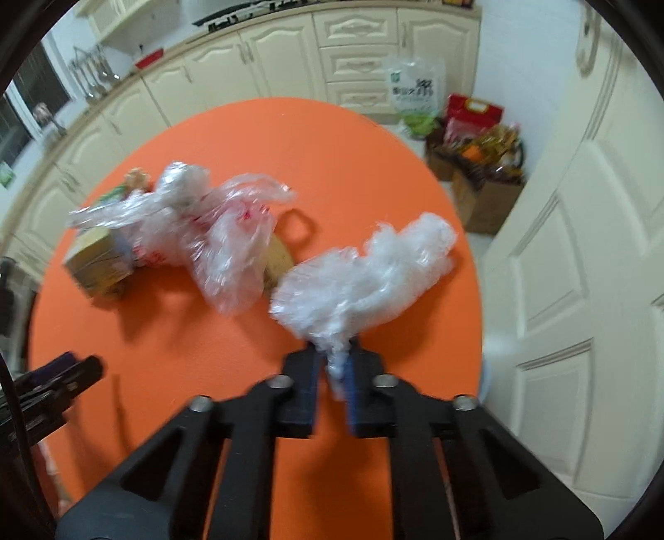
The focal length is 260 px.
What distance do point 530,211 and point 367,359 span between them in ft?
2.22

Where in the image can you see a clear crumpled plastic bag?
(365, 274)

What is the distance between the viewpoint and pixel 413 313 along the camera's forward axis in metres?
0.14

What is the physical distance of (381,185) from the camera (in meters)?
0.19

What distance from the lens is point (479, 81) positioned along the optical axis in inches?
34.09

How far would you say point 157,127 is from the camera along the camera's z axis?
1351mm

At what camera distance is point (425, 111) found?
1087 mm

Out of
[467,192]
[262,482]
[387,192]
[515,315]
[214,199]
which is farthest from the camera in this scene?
[467,192]

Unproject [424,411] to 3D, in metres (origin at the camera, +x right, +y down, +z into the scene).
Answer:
(0.028, 0.042, 0.063)

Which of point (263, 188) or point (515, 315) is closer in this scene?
point (263, 188)

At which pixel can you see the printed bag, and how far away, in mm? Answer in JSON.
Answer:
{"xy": [208, 233], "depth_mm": 126}

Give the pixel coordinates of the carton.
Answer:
(100, 262)

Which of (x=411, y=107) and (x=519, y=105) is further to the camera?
(x=411, y=107)

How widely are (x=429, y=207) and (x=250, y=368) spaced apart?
0.16m

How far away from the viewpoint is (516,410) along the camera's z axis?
17.07 inches

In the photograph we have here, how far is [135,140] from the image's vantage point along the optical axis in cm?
119.7

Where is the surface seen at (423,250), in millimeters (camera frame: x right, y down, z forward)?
(49, -10, 128)

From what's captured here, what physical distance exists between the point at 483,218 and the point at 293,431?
103.9 centimetres

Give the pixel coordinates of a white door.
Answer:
(581, 249)

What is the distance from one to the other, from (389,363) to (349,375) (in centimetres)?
4.7

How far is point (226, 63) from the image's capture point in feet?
3.38
